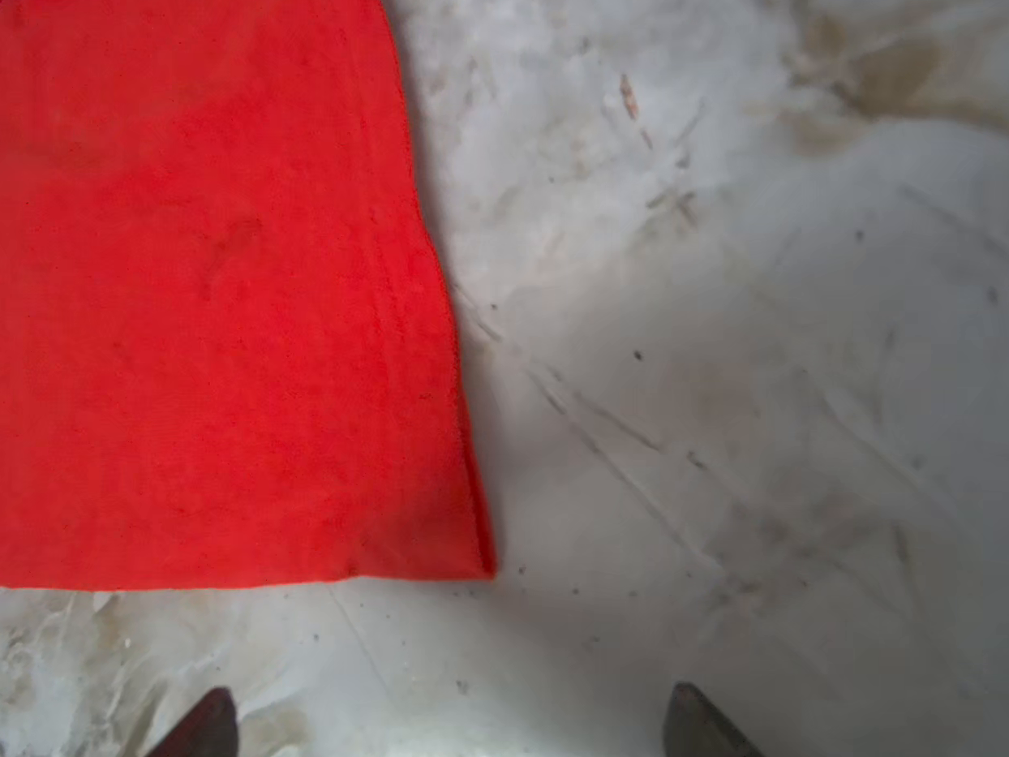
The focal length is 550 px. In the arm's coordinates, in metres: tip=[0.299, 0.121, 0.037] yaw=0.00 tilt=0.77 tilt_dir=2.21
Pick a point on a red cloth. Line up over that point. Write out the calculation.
Red cloth: at (88, 355)
Going straight down, the gripper lands at: (497, 675)
Error right in the image ≈ -0.150 m
Error up in the image ≈ 0.077 m
Image right, in the arm's axes = (cos(yaw), sin(yaw)) = (cos(0.00), sin(0.00)) = (1.000, 0.000)
Image up, in the arm's axes = (-sin(yaw), cos(yaw)) = (0.000, 1.000)
Move = error right * image right + error up * image up = -0.150 * (1.000, 0.000) + 0.077 * (0.000, 1.000) = (-0.150, 0.077) m
New position = tip + move = (0.299, 0.121) + (-0.150, 0.077) = (0.149, 0.198) m
Length of the move = sqrt((-0.150)^2 + 0.077^2) = 0.169 m
Lined up before moving (within 0.02 m)? 0.169 >= 0.02, so no
